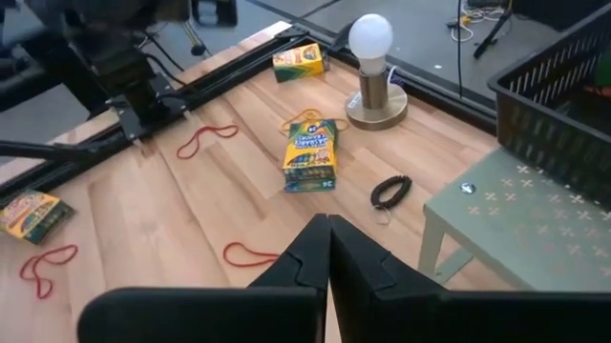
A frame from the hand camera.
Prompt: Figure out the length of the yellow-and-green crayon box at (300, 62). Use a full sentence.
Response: At its longest, the yellow-and-green crayon box at (300, 62) measures roughly 108 mm.

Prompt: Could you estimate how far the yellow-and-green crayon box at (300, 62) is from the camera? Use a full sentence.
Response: The yellow-and-green crayon box at (300, 62) lies at roughly 605 mm from the camera.

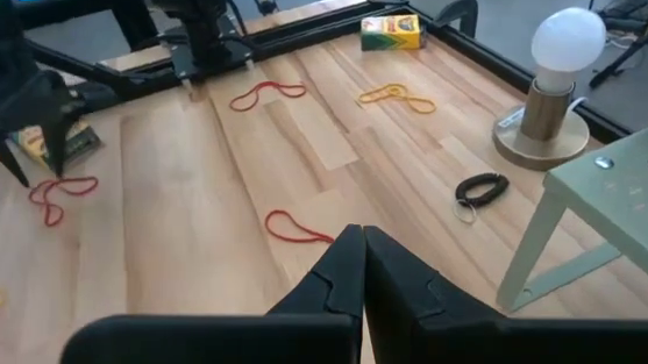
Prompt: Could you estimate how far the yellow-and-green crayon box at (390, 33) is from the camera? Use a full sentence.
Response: The yellow-and-green crayon box at (390, 33) lies at roughly 614 mm from the camera.

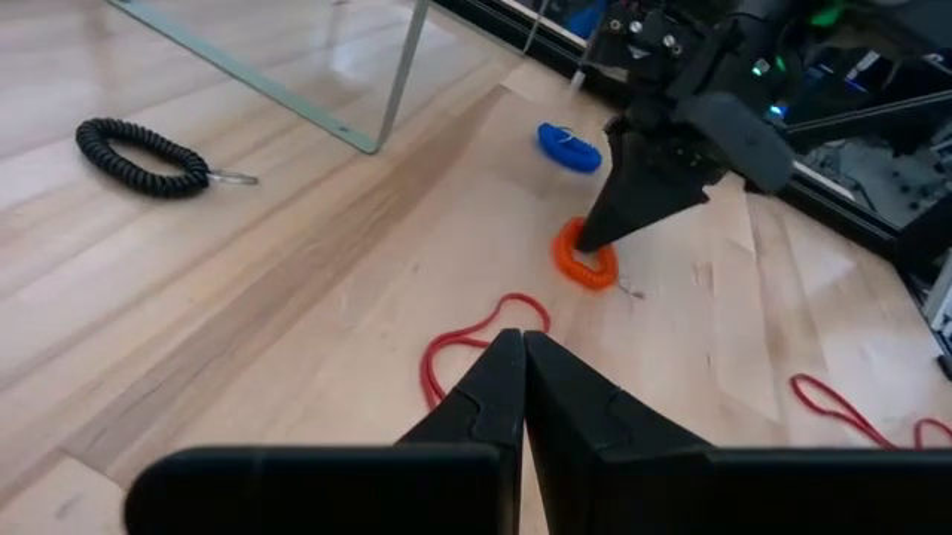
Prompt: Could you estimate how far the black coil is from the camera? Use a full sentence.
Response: The black coil lies at roughly 216 mm from the camera.

